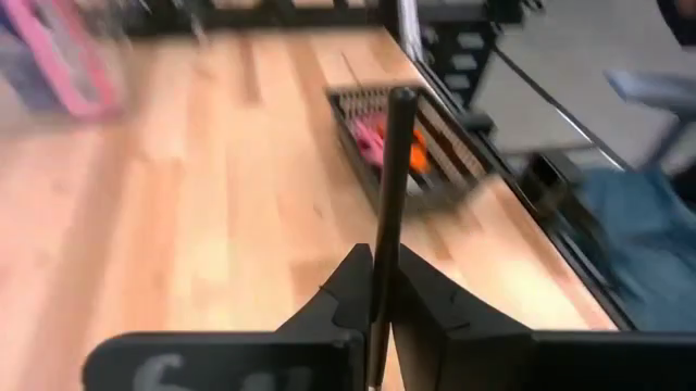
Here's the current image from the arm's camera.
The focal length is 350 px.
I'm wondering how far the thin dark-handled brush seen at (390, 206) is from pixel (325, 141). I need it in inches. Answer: ~13 in
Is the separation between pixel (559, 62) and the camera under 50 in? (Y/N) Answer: N
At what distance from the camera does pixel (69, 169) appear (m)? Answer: ~0.33 m
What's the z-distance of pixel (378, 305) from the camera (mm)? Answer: ~93 mm
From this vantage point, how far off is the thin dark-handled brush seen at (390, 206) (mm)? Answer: ~79 mm
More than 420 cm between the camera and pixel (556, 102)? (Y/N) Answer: N
